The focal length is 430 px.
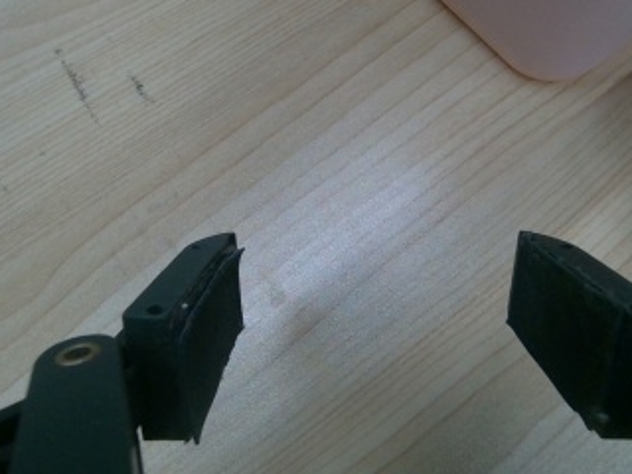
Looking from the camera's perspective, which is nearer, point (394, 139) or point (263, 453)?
point (263, 453)

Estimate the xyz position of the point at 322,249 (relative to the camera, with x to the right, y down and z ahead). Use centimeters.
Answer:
(0.3, 0.4, 14.8)

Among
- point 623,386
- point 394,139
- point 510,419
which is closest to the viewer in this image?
point 623,386

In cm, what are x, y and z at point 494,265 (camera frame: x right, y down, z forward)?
(6.0, 0.9, 14.0)

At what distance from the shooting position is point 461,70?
15.9 cm

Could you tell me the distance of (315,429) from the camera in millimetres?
134

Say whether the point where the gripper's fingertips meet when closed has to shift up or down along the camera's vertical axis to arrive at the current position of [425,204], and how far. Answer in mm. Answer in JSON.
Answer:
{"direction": "up", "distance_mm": 19}

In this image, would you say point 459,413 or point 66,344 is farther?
point 459,413

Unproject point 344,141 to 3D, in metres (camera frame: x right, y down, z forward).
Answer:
(0.011, -0.035, 0.157)

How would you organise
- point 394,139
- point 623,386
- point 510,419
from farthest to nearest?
point 394,139 > point 510,419 > point 623,386

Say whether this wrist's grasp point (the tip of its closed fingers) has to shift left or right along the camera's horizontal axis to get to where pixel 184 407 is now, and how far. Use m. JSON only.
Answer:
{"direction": "left", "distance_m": 0.036}

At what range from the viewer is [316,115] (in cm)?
16.1

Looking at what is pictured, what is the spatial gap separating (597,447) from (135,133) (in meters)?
0.190

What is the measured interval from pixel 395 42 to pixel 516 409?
0.137m

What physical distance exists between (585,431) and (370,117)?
4.89 inches

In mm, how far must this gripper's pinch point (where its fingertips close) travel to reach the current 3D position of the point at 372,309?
33

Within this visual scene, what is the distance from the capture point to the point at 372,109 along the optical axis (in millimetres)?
159

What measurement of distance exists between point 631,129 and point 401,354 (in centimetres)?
11.3

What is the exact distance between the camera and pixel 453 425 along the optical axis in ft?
0.426

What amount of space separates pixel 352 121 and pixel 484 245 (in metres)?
0.065

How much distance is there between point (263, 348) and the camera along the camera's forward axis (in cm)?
14.2

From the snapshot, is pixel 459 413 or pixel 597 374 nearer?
pixel 597 374

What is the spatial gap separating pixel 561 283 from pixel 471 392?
2.59 inches

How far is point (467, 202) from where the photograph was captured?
0.480 feet

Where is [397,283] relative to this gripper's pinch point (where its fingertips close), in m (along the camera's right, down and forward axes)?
(0.013, 0.008, 0.029)

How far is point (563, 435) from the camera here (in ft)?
0.412

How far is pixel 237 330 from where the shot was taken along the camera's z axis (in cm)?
9.9
